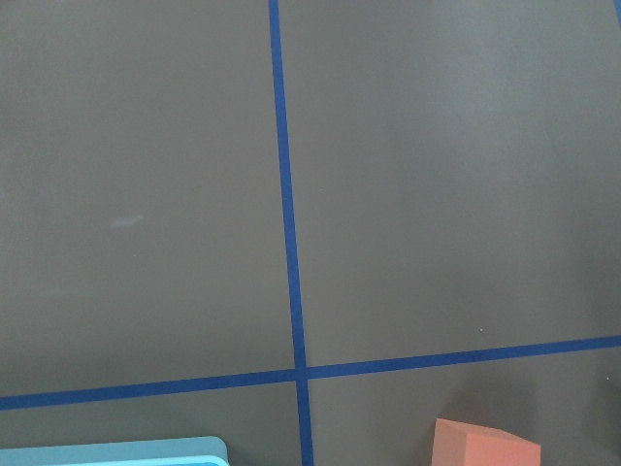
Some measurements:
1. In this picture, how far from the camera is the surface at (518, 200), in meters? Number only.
0.409
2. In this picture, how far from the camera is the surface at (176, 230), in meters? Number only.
0.362
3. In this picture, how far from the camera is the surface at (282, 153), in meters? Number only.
0.386
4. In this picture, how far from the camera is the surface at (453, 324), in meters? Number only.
0.380
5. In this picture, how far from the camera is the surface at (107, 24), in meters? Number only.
0.386
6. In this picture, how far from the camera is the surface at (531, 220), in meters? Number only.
0.407
